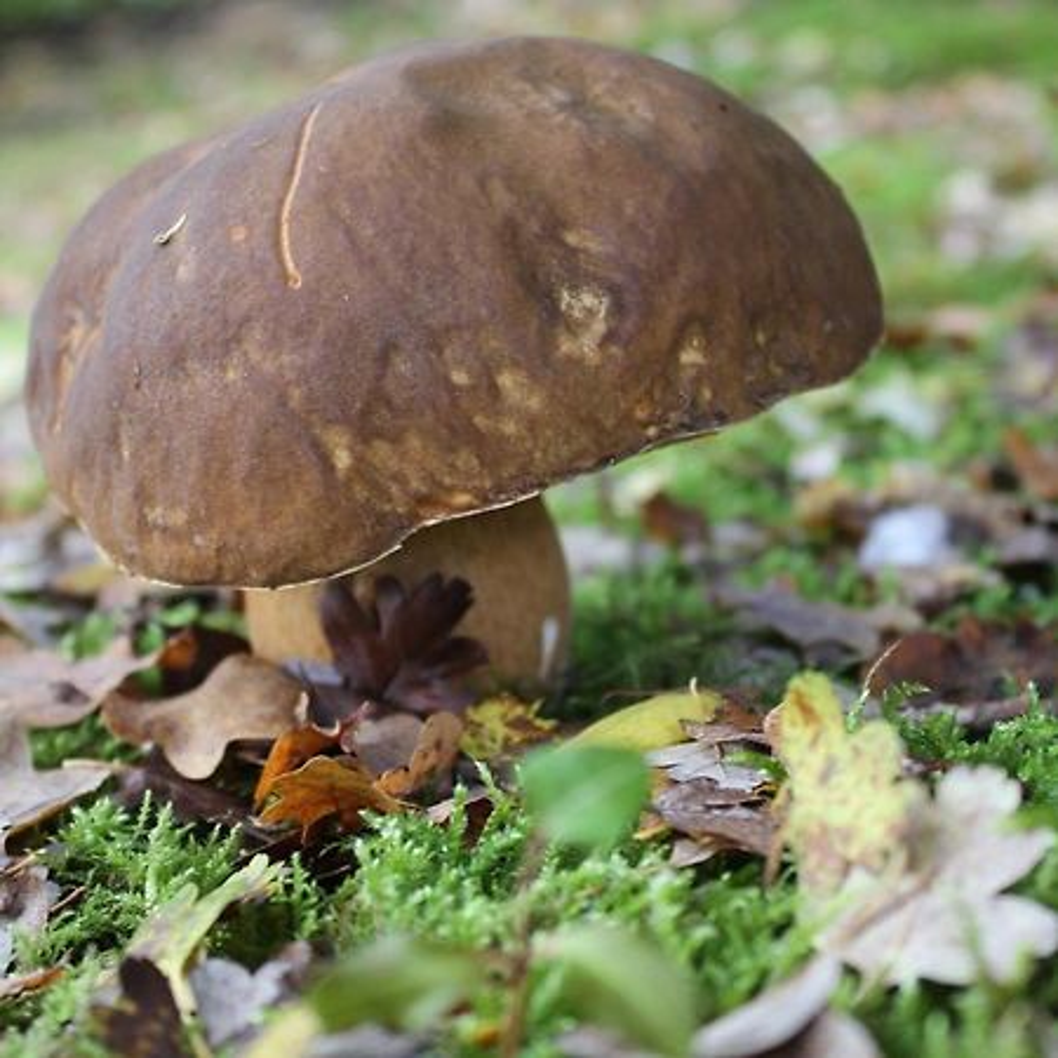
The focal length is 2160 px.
**Question:** Estimate how far the spot at pixel column 320, row 600 lies from the brown mushroom cap near column 431, row 306 in the physical scene. A rough figure will do.
**Answer:** 0.09m

**Question:** Estimate how far the yellow leaf near column 838, row 788 lies from the brown oak leaf near column 210, row 713 in the physical scene. A rough figure will do.
**Answer:** 0.16m

**Question:** Estimate how far the twig near column 290, row 198 lies from the mushroom stem near column 471, row 556 in the physical scene. A rough figure will do.
**Answer:** 0.10m

**Question:** Estimate how far the spot at pixel column 295, row 440 lies from the spot at pixel column 201, row 645 in the physical scene. A rough figure will do.
**Answer:** 0.12m

**Question:** If you measured from the camera, would the yellow leaf near column 838, row 788 or the brown oak leaf near column 210, row 713 be closer?
**Answer:** the yellow leaf

**Question:** Identify the one closer to the camera: the brown mushroom cap or the spot at pixel column 320, row 600.
**Answer:** the brown mushroom cap

**Question:** depth of the mushroom stem near column 471, row 556 relative to the spot at pixel column 295, row 440, how much more
A rough figure will do.
**Answer:** 0.08m

